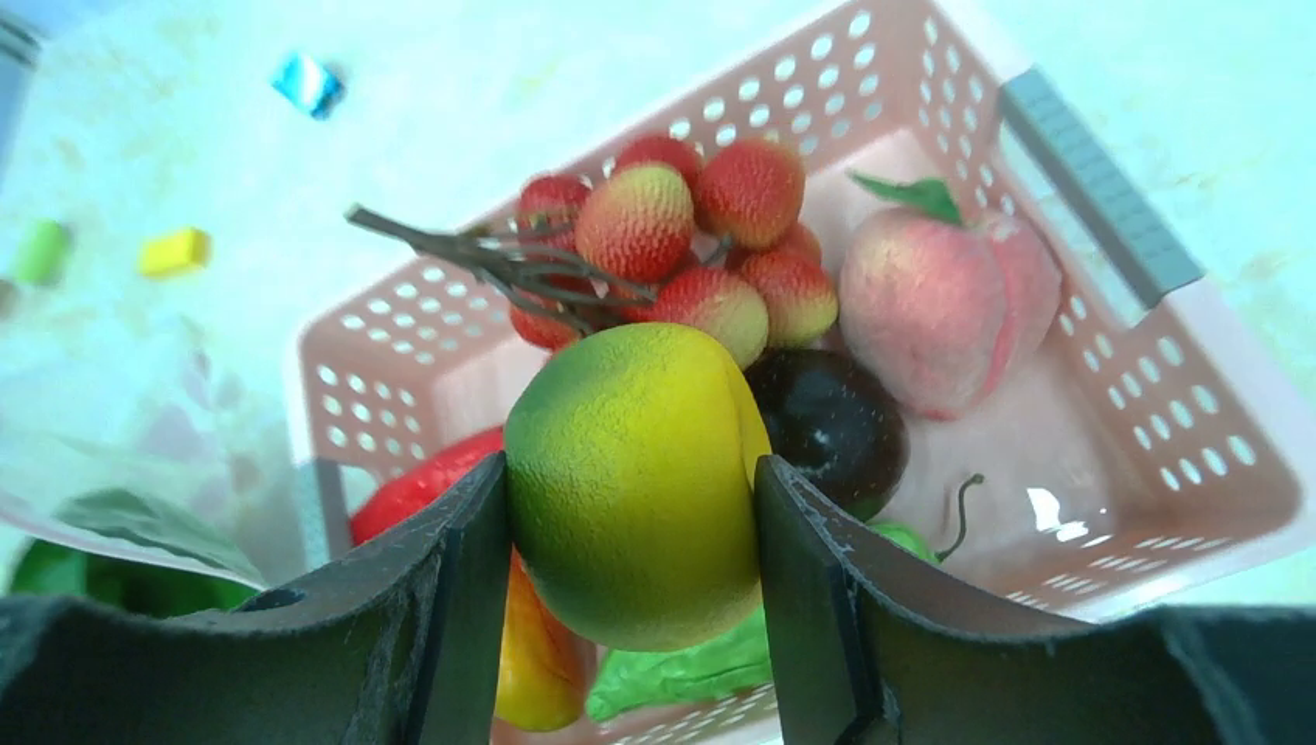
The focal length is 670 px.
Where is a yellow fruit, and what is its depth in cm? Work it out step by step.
Location: (632, 433)
Opposite edges: (637, 323), (637, 649)
Size in the image = 649 - 323 = 326 px
Physical size ≈ 6.6 cm
Distance = focal length * physical size / size in the image = 670 * 6.6 / 326 = 13.6 cm
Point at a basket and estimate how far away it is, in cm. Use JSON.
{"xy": [1135, 443], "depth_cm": 22.2}
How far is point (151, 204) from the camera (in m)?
0.504
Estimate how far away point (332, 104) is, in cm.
45.6
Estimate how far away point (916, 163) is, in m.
0.288
